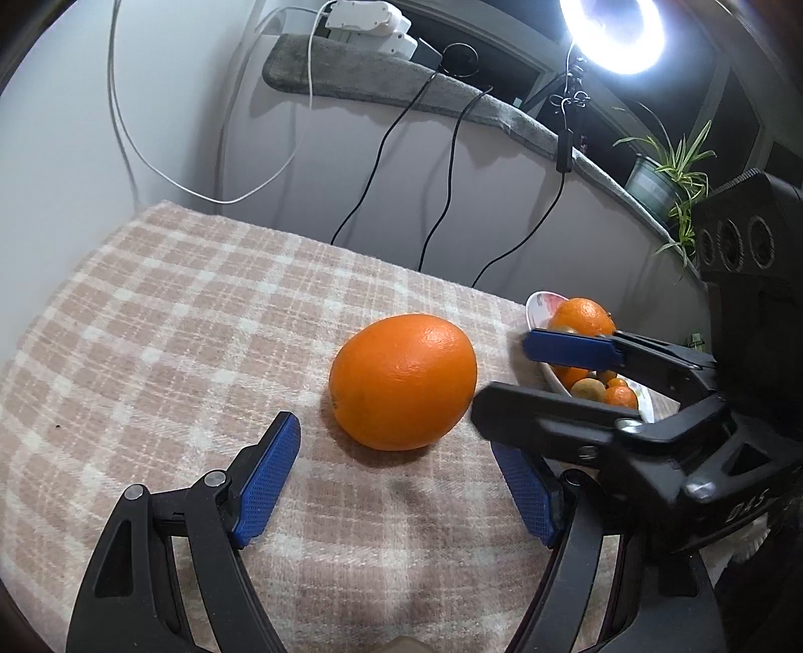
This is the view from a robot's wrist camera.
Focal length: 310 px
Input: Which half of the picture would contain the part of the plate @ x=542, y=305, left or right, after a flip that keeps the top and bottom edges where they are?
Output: left
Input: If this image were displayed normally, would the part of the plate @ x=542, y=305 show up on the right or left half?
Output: right
